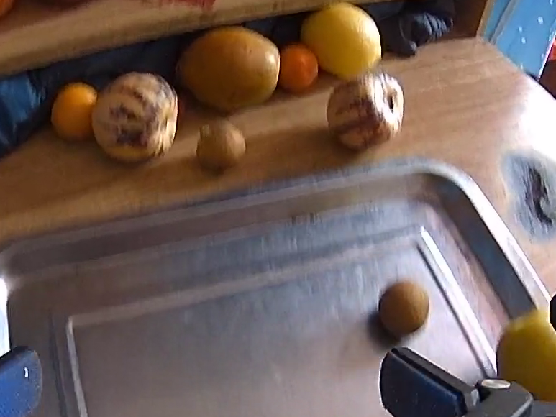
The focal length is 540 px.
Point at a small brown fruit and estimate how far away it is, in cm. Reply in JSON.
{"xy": [220, 141], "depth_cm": 31.9}
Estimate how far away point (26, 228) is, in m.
0.30
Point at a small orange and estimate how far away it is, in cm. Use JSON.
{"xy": [72, 106], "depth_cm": 32.7}
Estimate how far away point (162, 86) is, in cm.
30.8
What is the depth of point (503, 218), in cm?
31.1
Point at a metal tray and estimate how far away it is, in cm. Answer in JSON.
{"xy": [208, 342], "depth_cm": 26.1}
